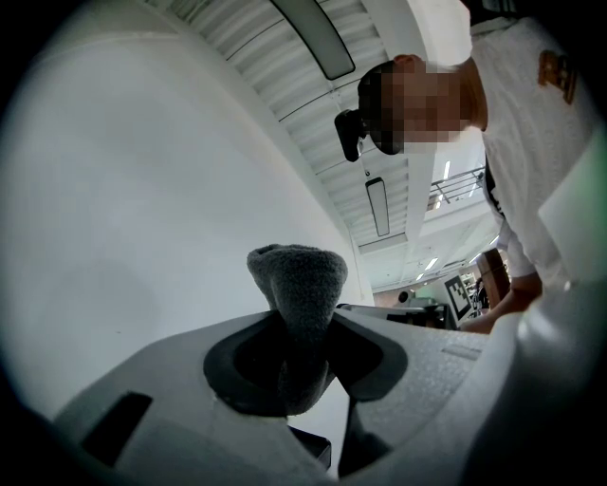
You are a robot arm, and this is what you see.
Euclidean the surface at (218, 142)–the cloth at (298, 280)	57.5 cm
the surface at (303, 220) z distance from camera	86.6 cm
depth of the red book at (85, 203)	not in view
